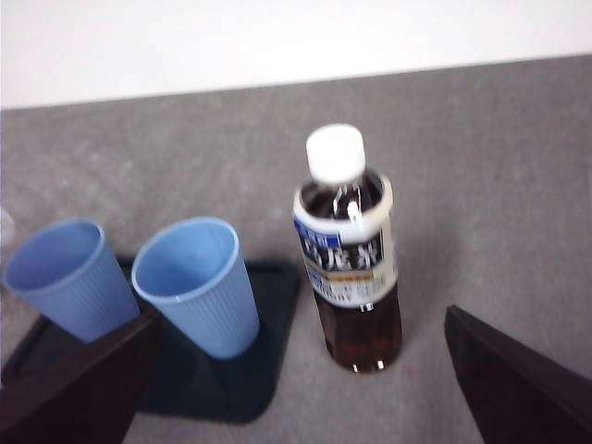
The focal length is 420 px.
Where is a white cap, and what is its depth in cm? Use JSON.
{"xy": [334, 145], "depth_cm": 21.4}
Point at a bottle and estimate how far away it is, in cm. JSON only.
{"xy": [342, 210], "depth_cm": 22.1}
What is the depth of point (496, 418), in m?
0.10
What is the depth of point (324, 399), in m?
0.33
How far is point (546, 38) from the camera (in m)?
0.61
